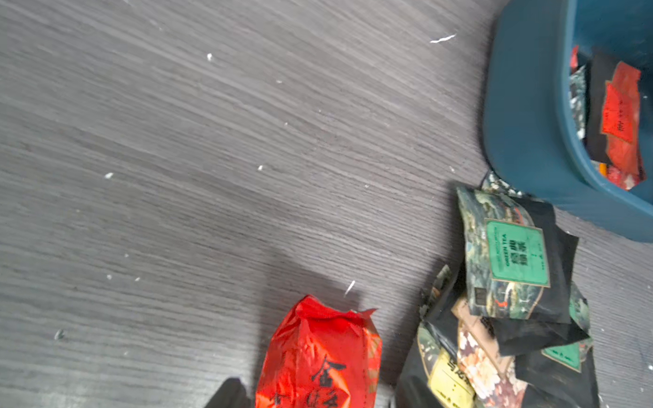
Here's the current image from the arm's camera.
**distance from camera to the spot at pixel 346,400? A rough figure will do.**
136 mm

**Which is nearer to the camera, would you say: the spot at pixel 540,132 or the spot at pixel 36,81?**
the spot at pixel 36,81

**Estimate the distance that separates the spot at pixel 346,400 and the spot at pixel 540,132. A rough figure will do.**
172 mm

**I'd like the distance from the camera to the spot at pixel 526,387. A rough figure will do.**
195 mm

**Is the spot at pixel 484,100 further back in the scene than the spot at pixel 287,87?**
yep

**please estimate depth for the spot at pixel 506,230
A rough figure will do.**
206 mm

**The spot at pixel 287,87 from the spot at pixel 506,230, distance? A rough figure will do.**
158 mm

